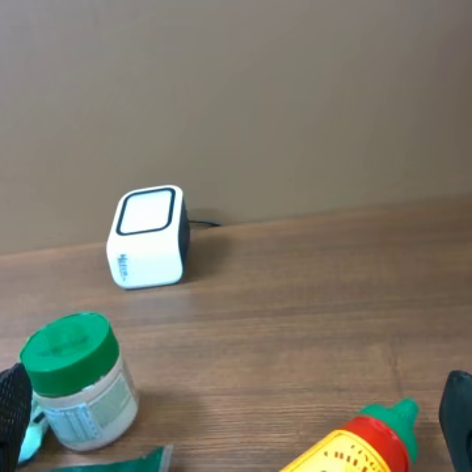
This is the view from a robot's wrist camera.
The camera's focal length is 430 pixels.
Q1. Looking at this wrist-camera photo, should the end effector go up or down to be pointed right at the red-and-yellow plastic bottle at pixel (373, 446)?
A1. down

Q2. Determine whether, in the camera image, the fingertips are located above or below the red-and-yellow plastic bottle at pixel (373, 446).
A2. above

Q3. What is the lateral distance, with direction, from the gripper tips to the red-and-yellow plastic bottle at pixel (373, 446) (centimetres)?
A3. right: 7.3 centimetres

